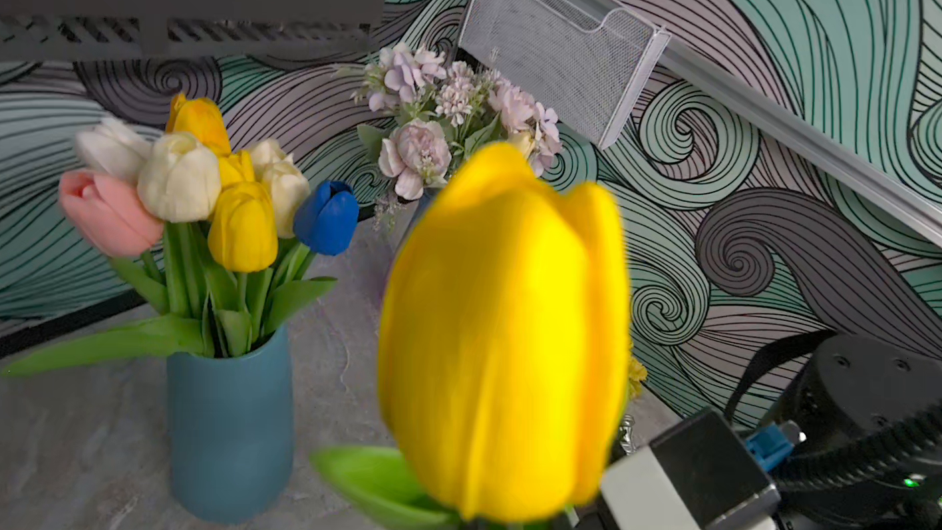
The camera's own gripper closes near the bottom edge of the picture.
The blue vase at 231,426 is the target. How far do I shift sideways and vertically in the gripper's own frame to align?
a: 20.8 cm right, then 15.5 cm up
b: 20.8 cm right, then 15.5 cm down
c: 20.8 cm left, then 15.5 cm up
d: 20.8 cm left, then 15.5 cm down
d
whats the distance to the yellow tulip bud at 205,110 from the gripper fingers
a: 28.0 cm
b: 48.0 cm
a
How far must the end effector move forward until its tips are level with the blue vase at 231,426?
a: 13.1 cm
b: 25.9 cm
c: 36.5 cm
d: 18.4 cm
d
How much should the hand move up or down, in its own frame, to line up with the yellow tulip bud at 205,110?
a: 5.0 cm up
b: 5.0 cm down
a
